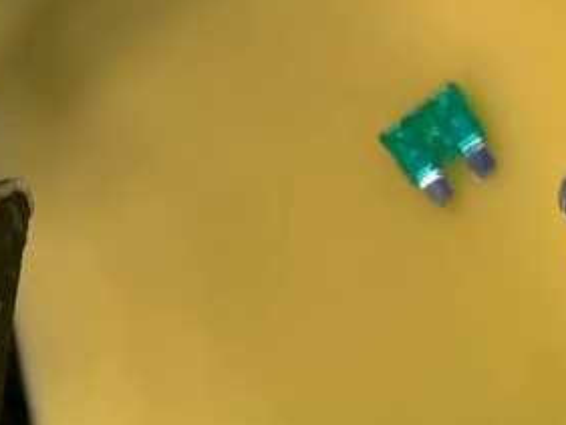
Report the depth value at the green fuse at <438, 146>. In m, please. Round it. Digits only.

0.16

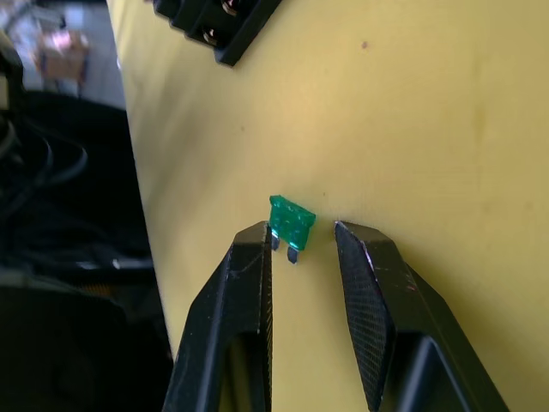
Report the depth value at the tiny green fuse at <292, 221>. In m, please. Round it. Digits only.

0.11

